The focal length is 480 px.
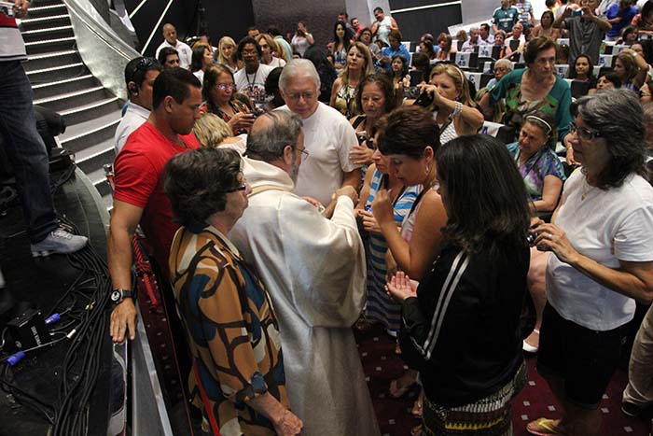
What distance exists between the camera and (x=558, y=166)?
3051 mm

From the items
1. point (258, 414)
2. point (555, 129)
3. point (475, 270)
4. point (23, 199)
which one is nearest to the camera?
point (475, 270)

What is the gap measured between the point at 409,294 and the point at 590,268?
0.61m

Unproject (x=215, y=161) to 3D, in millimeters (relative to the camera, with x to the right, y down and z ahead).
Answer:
(-335, -170, 1441)

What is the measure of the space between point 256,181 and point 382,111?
159 centimetres

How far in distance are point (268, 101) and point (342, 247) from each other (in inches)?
104

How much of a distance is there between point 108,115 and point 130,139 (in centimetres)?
467

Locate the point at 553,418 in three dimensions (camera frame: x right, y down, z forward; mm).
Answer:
(1150, 1016, 2406)

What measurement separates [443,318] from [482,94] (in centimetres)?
399

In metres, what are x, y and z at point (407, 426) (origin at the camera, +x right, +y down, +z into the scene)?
(0.41, 1.07, 2.44)

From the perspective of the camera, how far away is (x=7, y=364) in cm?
194

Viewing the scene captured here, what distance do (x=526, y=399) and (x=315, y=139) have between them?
5.94 ft

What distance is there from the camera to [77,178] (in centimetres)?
423

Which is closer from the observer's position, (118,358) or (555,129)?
(118,358)

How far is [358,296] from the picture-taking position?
1.78 meters

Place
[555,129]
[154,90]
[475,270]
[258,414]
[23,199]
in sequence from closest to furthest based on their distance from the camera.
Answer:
[475,270], [258,414], [154,90], [23,199], [555,129]

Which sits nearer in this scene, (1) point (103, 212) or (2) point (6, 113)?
(2) point (6, 113)

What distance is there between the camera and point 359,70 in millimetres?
4078

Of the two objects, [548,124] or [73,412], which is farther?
[548,124]

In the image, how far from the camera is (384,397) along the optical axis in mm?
2623

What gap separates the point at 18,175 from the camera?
257 centimetres

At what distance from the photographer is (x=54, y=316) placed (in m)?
2.22

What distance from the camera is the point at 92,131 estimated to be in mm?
5426
